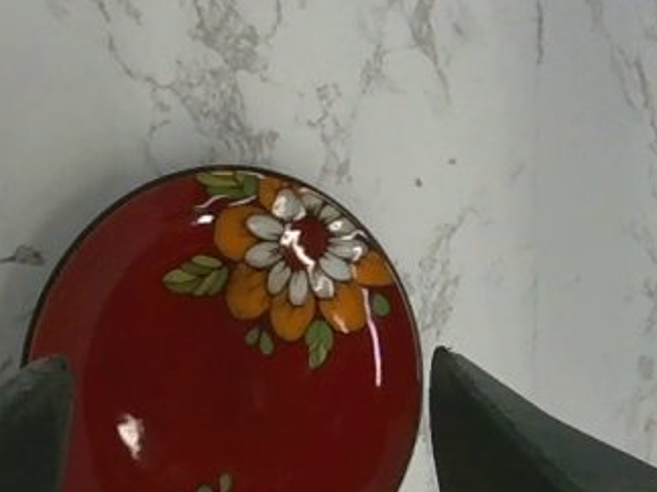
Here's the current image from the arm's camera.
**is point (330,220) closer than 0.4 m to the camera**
yes

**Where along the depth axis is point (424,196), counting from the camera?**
Close to 0.360 m.

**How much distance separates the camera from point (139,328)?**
Somewhere near 0.275 m.

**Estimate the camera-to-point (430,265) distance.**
0.358 m or so.

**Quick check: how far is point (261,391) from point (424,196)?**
Roughly 0.119 m.

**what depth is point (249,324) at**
Roughly 0.297 m.

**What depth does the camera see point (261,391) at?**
0.298 m from the camera.

